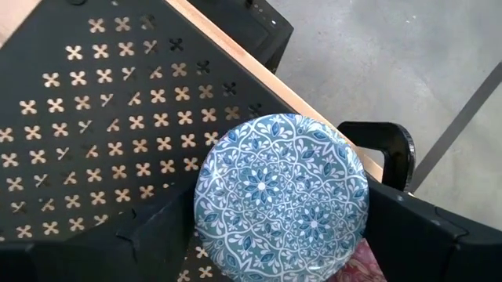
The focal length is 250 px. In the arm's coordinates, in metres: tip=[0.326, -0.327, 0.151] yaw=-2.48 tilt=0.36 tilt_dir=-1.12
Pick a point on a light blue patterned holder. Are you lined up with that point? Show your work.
Light blue patterned holder: pixel (281, 191)
Spot straight below the gripper: (279, 185)
Offset right in the image: about -0.003 m
Offset up in the image: about 0.002 m
Image right, in the arm's axes = (cos(yaw), sin(yaw)) = (cos(-2.48), sin(-2.48)) = (-0.789, -0.614)
Image up, in the arm's axes = (-sin(yaw), cos(yaw)) = (0.614, -0.789)
Move = offset right * image right + offset up * image up = -0.003 * (-0.789, -0.614) + 0.002 * (0.614, -0.789) = (0.004, 0.000) m
Target = tip + move = (0.326, -0.327) + (0.004, 0.000) = (0.330, -0.327) m
Distance to move = sqrt(0.004^2 + 0.000^2) = 0.004 m
Lined up (within 0.02 m)? 0.004 < 0.02, so yes
